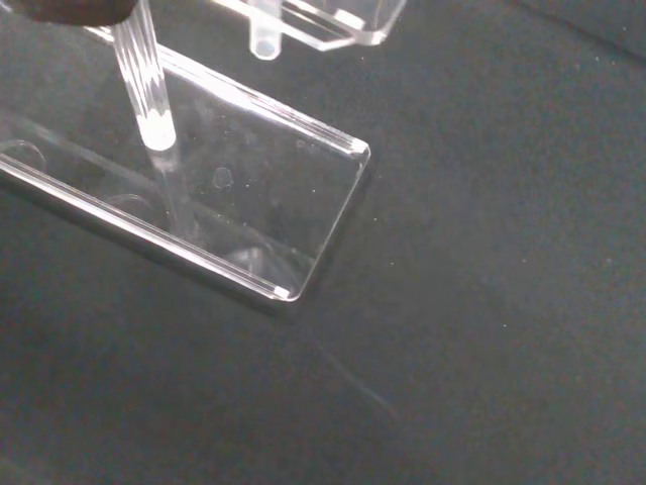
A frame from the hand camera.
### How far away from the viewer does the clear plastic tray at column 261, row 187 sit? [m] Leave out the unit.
0.316

